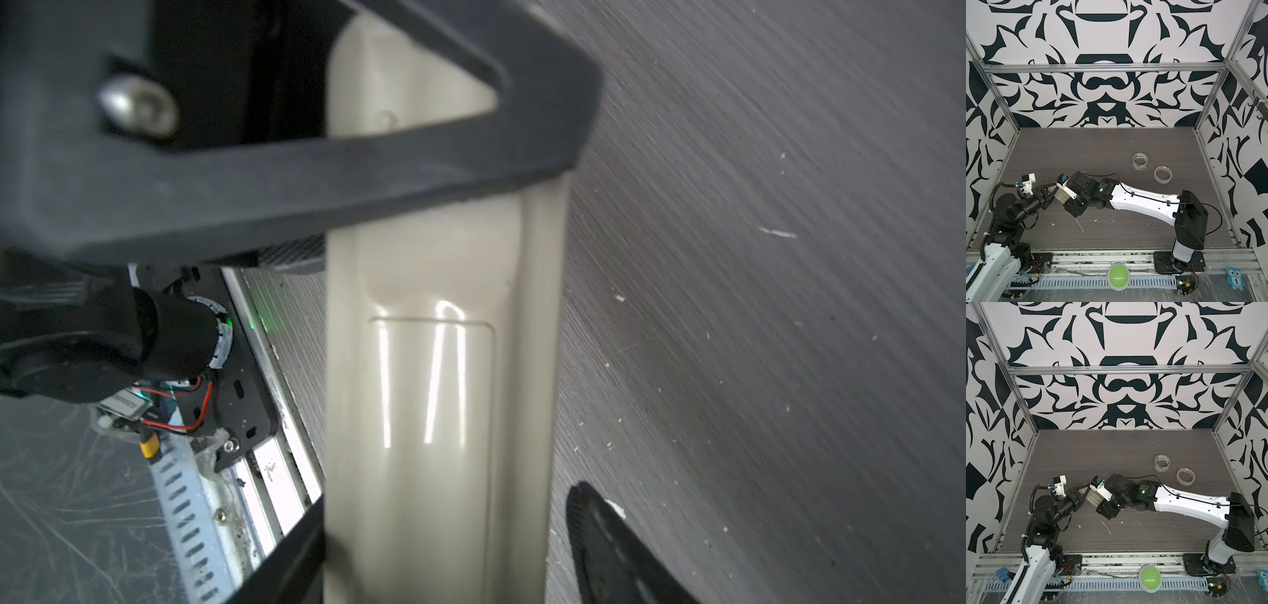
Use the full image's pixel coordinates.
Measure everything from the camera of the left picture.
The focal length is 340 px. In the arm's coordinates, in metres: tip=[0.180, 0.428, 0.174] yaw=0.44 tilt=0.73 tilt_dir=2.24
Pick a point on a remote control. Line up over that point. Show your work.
Remote control: pixel (433, 366)
Going straight down, the gripper lands at: (456, 499)
Gap right in the image ≈ 0.005 m (measured parallel to the ground, though from here the point appears left of the landing spot)
Gap up in the image ≈ 0.031 m
Image right, in the arm's axes = (cos(yaw), sin(yaw)) = (cos(0.44), sin(0.44)) = (0.905, 0.426)
Image up, in the arm's axes = (-sin(yaw), cos(yaw)) = (-0.426, 0.905)
Move = gap right * image right + gap up * image up = 0.005 * (0.905, 0.426) + 0.031 * (-0.426, 0.905) = (-0.009, 0.030) m
New position = tip + move = (0.180, 0.428) + (-0.009, 0.030) = (0.171, 0.458) m
Distance to move = sqrt((-0.009)^2 + 0.030^2) = 0.031 m
Lined up before the move (within 0.02 m)? 0.031 >= 0.02, so no
